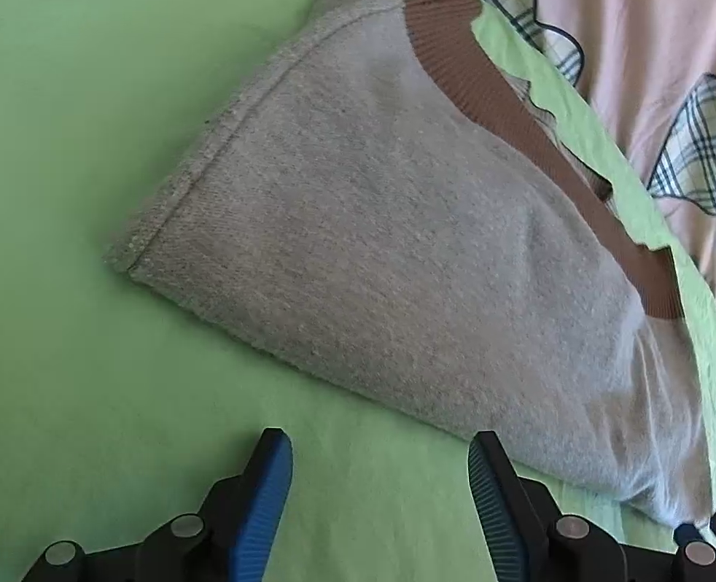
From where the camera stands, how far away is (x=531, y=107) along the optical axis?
0.345 meters

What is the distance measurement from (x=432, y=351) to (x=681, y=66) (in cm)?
50.4

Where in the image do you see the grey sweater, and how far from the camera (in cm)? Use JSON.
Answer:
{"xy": [388, 227], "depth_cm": 16.3}

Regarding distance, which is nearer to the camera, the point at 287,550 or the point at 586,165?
the point at 287,550

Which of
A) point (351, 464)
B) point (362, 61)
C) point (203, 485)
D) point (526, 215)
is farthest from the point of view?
point (526, 215)

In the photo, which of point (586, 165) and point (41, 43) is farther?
point (586, 165)

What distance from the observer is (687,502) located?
0.275m

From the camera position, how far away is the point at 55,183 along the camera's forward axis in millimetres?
106

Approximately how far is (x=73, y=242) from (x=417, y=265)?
0.382ft

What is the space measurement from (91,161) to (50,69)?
0.046 metres

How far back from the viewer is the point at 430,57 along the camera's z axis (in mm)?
241

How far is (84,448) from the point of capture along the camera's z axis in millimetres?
82

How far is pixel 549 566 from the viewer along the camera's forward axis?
6.4 cm

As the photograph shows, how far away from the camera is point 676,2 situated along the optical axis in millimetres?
321

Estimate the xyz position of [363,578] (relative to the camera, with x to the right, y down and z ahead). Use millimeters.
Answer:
(1, 81, 109)

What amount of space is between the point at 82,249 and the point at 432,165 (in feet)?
0.462

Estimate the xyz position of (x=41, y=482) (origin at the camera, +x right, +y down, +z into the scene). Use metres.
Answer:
(-0.069, 0.039, 0.073)

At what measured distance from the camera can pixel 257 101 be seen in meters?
0.144
